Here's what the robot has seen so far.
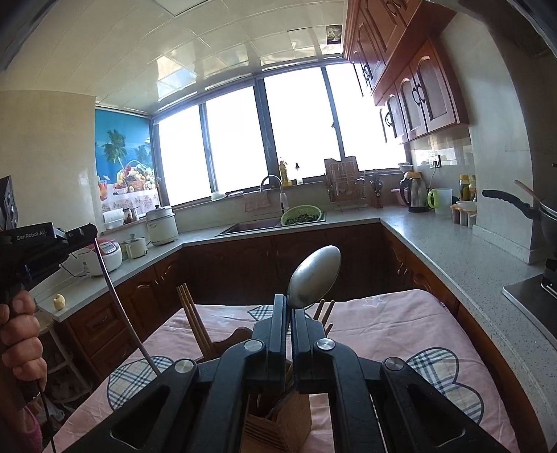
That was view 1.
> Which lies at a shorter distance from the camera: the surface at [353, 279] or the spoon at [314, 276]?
the spoon at [314, 276]
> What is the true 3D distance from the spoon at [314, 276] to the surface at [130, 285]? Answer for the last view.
about 1.35 m
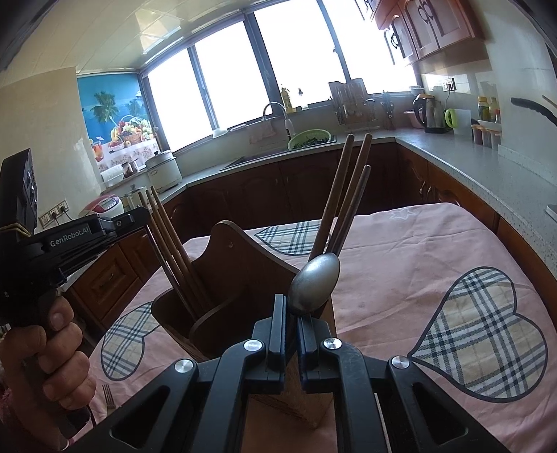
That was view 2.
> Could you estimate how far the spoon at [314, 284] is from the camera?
about 0.10 m
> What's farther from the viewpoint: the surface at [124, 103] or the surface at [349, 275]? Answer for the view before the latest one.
the surface at [124, 103]
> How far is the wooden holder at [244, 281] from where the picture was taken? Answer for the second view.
about 0.17 m
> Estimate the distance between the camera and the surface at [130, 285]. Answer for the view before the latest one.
about 1.07 m
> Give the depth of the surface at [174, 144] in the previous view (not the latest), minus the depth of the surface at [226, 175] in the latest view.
0.85 m
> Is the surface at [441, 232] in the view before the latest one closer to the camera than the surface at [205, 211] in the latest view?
yes
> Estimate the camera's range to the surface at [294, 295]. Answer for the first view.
about 0.10 m
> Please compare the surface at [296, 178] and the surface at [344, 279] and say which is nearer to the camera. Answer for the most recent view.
the surface at [344, 279]
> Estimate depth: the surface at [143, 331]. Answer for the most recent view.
about 0.34 m
